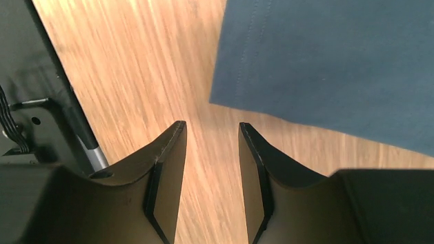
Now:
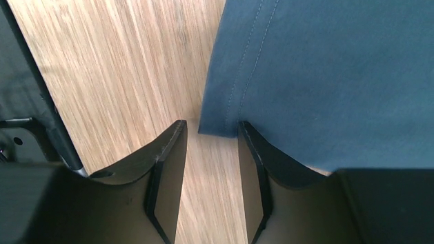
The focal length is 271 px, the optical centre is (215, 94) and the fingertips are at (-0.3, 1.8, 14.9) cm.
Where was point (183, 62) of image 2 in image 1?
[194, 29]
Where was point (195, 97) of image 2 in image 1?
[207, 64]
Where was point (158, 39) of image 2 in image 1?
[169, 8]
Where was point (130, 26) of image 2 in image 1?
out of view
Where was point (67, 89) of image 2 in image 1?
[82, 67]
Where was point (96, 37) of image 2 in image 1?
[110, 11]
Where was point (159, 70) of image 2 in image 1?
[171, 40]
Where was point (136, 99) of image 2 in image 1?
[150, 71]
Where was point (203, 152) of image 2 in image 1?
[216, 120]
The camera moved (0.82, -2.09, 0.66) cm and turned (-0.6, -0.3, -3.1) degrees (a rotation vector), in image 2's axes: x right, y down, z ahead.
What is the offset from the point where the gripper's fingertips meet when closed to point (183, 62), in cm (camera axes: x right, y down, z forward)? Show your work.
Same point in image 1: (194, 29)
Lens distortion: small
With the camera's turn undone = (194, 29) rotated by (0.6, 0.3, 3.1) degrees = (199, 25)
Disparity in y = 25 - 62 = -37 px
Pixels from centre = 25 - 94 = -69 px
Depth = (focal length * move down - pixels from centre * move ahead) / disparity = (271 * (-2.09) - (-69) * 0.66) / (-37) = (-566.39 - (-45.54)) / (-37) = -520.85 / (-37) = 14.1 cm
Right of the camera = (x - centre x) * depth / focal length = (183 - 215) * 14.1 / 271 = -1.7 cm
Down from the camera = (y - centre y) * depth / focal length = (62 - 94) * 14.1 / 271 = -1.7 cm
Offset = (right, down, depth) - fingertips = (-1.7, -1.7, 14.1) - (-0.3, 1.8, 14.9) = (-1.4, -3.5, -0.8) cm
Between the fingers? no
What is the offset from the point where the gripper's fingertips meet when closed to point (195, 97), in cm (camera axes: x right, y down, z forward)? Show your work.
Same point in image 1: (207, 64)
Lens distortion: small
With the camera's turn undone = (207, 64) rotated by (0.6, 0.3, 3.1) degrees = (210, 61)
Disparity in y = 61 - 97 = -36 px
Pixels from centre = 61 - 94 = -33 px
Depth = (focal length * move down - pixels from centre * move ahead) / disparity = (271 * (-2.09) - (-33) * 0.66) / (-36) = (-566.39 - (-21.78)) / (-36) = -544.61 / (-36) = 15.1 cm
Right of the camera = (x - centre x) * depth / focal length = (195 - 215) * 15.1 / 271 = -1.1 cm
Down from the camera = (y - centre y) * depth / focal length = (97 - 94) * 15.1 / 271 = 0.2 cm
Offset = (right, down, depth) - fingertips = (-1.1, 0.2, 15.1) - (-0.3, 1.8, 14.9) = (-0.8, -1.6, 0.2) cm
Between the fingers? maybe
